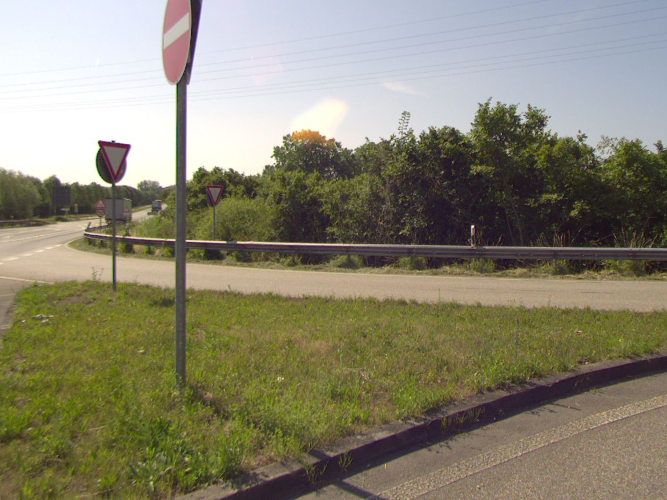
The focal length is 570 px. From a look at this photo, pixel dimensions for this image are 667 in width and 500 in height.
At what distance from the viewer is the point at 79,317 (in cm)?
804

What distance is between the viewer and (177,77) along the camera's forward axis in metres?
4.20

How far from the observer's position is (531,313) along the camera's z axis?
8.40 m

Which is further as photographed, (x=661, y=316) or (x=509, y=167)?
(x=509, y=167)

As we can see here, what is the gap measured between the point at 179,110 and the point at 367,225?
20514mm

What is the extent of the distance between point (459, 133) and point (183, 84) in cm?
1923

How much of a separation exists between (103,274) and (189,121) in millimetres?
12130

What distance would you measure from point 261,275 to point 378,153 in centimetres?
1111

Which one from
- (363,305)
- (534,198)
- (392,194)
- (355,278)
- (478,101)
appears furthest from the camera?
(392,194)

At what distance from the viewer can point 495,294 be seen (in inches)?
449

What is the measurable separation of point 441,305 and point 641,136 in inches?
642

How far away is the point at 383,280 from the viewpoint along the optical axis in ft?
46.1

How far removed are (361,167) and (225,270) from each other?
9.22 meters

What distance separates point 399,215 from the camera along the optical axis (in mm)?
22905

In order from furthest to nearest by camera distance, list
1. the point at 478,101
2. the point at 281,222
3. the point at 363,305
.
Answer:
the point at 281,222 → the point at 478,101 → the point at 363,305

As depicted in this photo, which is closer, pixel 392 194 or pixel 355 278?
pixel 355 278

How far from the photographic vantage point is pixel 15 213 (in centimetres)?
7544

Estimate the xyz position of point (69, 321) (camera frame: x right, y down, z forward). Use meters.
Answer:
(-3.45, 0.89, 7.63)

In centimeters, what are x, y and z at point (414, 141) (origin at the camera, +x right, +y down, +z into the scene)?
(324, -418, 2232)

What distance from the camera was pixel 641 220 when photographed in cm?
2064

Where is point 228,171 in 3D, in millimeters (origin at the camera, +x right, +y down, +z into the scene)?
(-10196, -7364, 55166)

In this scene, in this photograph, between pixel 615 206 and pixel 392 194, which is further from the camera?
pixel 392 194

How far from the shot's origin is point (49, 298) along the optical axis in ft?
31.1
